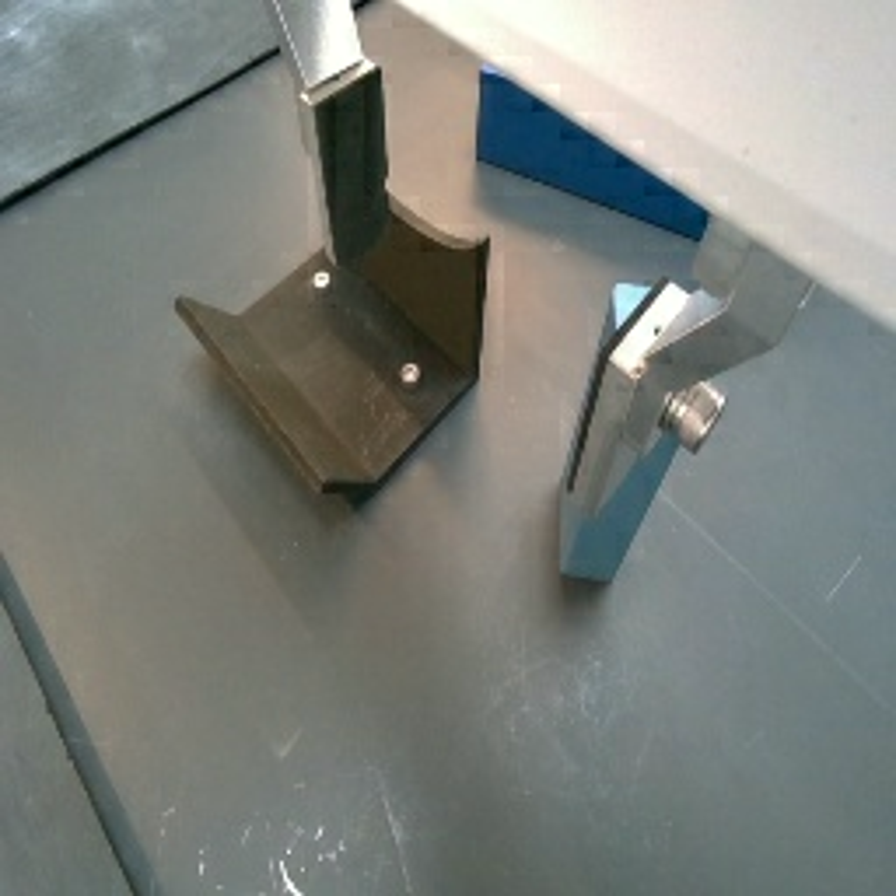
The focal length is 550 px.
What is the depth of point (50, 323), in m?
0.32
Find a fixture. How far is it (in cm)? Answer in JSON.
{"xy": [344, 351], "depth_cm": 30.3}
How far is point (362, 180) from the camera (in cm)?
17.4
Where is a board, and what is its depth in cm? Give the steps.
Pixel: (579, 148)
Opposite edges: (480, 111), (679, 236)
Span in pixels = sqrt((679 - 480)**2 + (236 - 111)**2) = 235 px
Real span ~ 14.7 cm
Distance from the camera = focal length * real span / span in pixels = 550 * 14.7 / 235 = 34.4 cm
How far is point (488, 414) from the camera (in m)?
0.29
